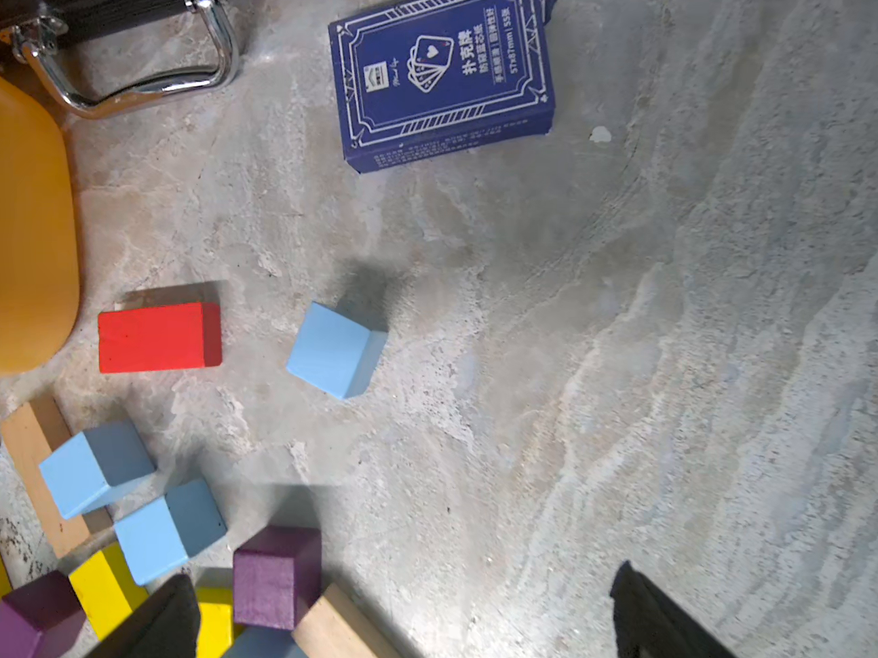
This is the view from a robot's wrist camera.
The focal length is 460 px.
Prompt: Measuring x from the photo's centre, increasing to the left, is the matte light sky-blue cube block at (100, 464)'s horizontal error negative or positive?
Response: positive

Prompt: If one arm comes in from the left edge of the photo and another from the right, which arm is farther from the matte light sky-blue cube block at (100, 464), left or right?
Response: right

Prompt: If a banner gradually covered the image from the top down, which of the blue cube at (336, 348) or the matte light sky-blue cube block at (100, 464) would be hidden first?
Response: the blue cube

